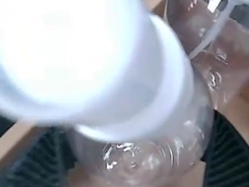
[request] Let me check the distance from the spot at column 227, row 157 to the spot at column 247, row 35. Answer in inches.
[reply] Around 1.4 in
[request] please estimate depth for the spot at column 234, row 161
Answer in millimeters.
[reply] Around 99 mm
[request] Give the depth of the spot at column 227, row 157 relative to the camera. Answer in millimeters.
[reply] Around 101 mm
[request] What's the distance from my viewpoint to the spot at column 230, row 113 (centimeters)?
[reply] Around 17.6 cm
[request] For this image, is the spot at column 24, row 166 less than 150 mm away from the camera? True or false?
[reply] True
